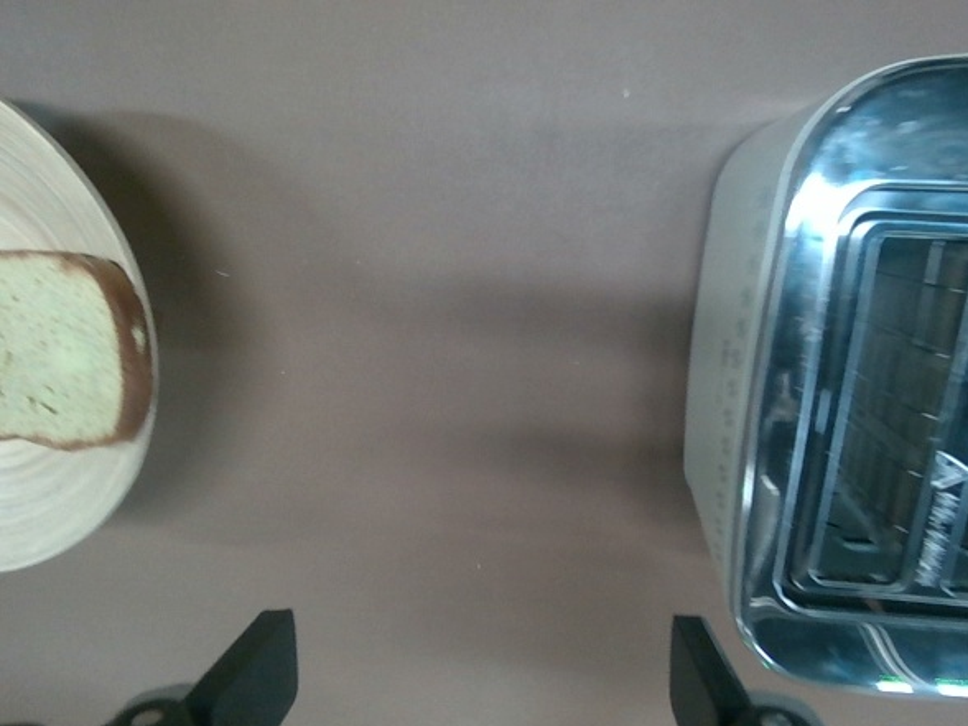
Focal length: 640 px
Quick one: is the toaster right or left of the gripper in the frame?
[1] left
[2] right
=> [2] right
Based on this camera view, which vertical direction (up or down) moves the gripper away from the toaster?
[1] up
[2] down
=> [2] down
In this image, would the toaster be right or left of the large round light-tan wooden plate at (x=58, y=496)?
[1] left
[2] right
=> [2] right
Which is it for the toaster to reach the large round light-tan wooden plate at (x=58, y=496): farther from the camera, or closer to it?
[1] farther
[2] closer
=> [1] farther
